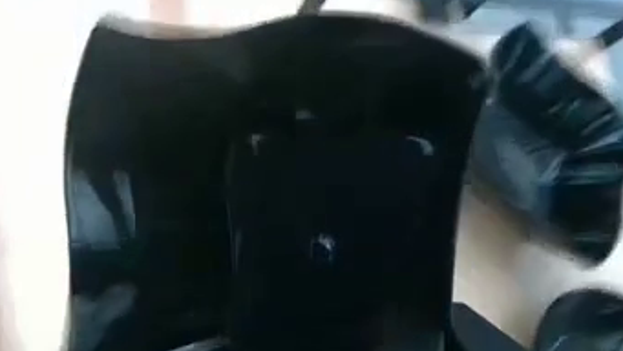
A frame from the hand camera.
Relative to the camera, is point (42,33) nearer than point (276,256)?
nope
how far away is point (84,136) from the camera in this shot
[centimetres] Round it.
13
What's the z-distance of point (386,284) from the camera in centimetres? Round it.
12
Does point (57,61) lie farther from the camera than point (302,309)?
yep
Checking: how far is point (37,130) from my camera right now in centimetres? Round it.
35
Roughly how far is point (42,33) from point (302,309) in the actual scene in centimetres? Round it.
31
